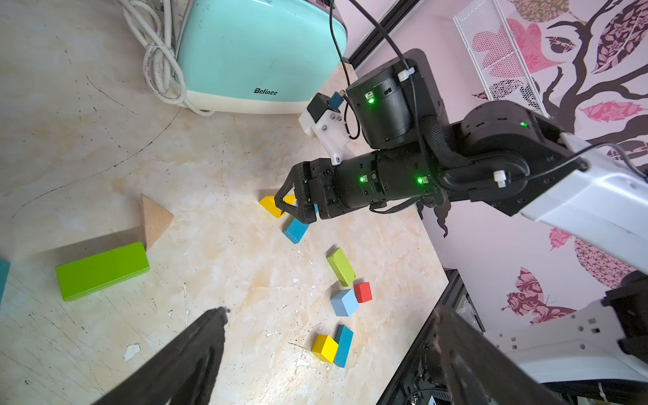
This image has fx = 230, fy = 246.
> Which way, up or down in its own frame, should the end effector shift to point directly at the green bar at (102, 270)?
down
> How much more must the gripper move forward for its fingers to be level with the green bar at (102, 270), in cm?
9.4 cm
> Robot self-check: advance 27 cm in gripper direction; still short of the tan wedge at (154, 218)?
no
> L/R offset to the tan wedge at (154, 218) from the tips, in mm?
left: 189 mm
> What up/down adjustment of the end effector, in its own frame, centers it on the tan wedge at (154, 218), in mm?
down: 46 mm
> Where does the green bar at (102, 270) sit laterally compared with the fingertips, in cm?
left: 20.8 cm
